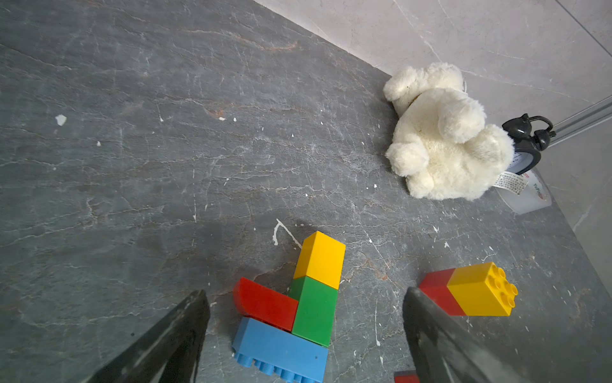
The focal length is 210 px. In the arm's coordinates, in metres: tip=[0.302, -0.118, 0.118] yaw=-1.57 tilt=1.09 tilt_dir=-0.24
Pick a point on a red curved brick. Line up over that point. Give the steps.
Red curved brick: at (264, 304)
Going straight down, the gripper lands at: (263, 314)
Gap right in the image ≈ 0.000 m
Gap up in the image ≈ 0.006 m
Image right, in the arm's axes = (cos(yaw), sin(yaw)) = (cos(-1.57), sin(-1.57)) = (0.001, -1.000)
Image up, in the arm's axes = (-sin(yaw), cos(yaw)) = (1.000, 0.001)
Move = gap right × image right + gap up × image up = 0.000 × (0.001, -1.000) + 0.006 × (1.000, 0.001) = (0.006, 0.000) m
Goal = tip + move = (0.302, -0.118) + (0.006, 0.000) = (0.308, -0.118) m
Distance to move = √(0.006² + 0.000²) = 0.006 m
Lined up to begin with (within 0.02 m)? 0.006 < 0.02, so yes
